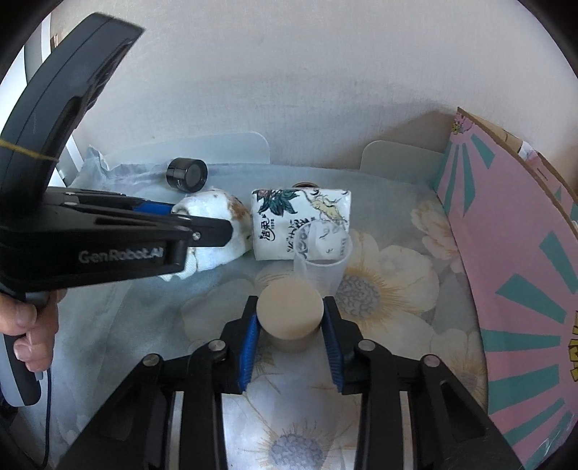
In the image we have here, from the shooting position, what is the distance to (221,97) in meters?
0.179

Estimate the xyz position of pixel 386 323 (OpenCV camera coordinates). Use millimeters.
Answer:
(61, 48, 121)

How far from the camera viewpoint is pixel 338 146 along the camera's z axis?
0.212 m

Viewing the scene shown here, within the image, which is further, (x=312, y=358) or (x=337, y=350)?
(x=312, y=358)

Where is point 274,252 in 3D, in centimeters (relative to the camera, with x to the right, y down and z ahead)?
(-0.9, 0.4, 14.4)

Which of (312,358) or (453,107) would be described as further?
(453,107)

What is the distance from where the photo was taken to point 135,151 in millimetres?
228

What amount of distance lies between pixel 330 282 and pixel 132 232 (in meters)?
0.106

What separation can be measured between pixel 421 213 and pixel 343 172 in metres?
0.092

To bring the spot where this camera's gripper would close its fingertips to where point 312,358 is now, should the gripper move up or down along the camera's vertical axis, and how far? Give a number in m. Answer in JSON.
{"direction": "down", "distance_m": 0.026}

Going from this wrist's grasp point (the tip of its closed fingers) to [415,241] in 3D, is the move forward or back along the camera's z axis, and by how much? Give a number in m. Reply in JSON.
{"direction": "forward", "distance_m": 0.032}

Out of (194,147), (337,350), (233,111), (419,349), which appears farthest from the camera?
(194,147)

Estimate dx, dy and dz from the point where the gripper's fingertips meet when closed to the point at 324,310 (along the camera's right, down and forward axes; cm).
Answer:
(1.7, -0.5, -2.5)

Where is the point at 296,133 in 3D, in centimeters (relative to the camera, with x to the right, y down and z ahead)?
(0.8, -11.6, 20.7)

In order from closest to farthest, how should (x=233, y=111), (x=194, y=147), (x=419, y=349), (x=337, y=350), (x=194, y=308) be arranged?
(x=337, y=350)
(x=419, y=349)
(x=194, y=308)
(x=233, y=111)
(x=194, y=147)

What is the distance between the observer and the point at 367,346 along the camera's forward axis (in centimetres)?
7.3

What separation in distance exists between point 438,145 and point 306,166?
154mm

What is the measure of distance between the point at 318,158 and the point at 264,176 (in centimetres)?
6.2

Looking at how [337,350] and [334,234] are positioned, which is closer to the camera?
[337,350]

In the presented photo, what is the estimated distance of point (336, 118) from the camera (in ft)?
0.617

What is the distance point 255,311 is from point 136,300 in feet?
0.332

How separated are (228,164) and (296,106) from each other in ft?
0.337

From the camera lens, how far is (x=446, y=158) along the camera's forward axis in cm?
17.0

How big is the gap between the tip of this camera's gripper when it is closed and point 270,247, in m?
0.040

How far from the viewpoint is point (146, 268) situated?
2.97 inches

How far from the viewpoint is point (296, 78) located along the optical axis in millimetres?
162

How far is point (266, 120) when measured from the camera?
19.8 cm
